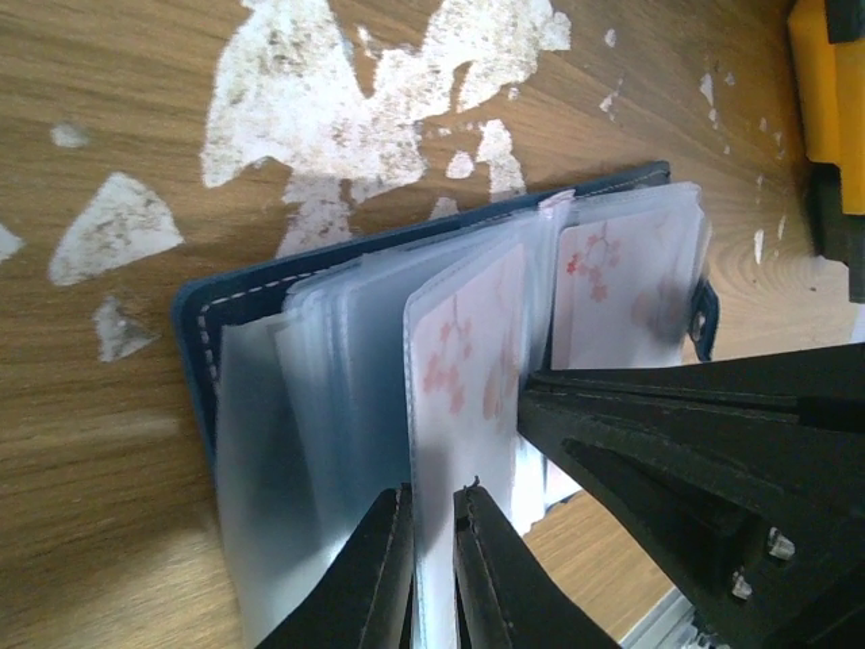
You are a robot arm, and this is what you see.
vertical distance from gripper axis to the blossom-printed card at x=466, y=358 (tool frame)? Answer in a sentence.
It's 22 mm up.

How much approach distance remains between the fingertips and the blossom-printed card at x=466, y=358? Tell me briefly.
20 mm more.

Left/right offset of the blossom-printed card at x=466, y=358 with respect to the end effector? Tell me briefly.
Best guess: 6 mm to the right.

